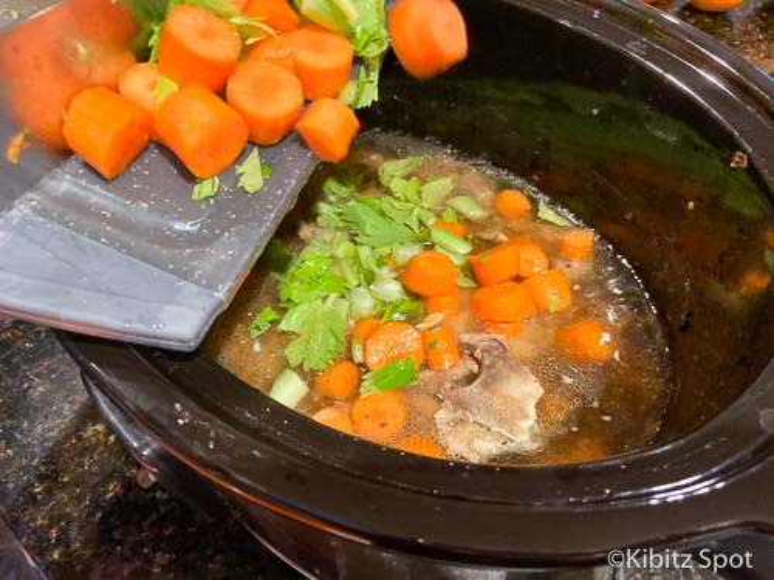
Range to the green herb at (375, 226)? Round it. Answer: 70 cm.
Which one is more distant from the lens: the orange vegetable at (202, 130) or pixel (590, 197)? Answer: Pixel (590, 197).
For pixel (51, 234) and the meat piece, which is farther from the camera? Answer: The meat piece.
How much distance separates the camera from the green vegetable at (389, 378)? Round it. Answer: 64 cm.
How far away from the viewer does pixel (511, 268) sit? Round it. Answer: 69 cm.
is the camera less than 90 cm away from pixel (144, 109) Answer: Yes.
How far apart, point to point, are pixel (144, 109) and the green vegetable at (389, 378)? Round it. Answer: 18 cm.
